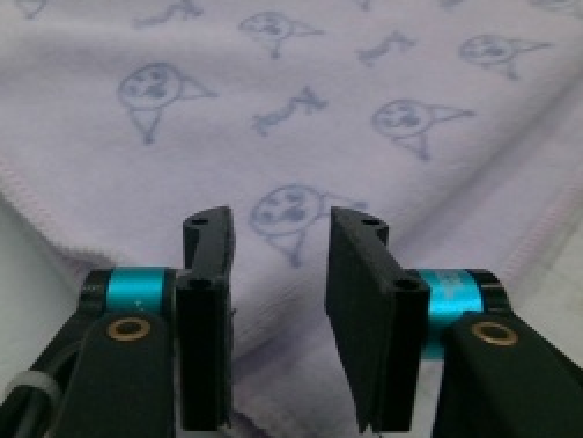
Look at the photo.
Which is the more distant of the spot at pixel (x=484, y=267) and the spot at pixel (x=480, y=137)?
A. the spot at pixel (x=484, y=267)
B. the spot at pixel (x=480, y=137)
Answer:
B.
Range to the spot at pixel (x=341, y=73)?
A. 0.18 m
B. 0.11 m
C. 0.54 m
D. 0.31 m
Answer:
A.
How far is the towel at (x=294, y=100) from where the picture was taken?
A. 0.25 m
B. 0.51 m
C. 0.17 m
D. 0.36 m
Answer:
C.
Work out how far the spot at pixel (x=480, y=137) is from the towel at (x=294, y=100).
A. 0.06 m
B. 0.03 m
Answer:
A.
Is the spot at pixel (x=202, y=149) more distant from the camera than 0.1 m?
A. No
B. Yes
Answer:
B.
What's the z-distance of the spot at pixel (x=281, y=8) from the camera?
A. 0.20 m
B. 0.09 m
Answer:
A.
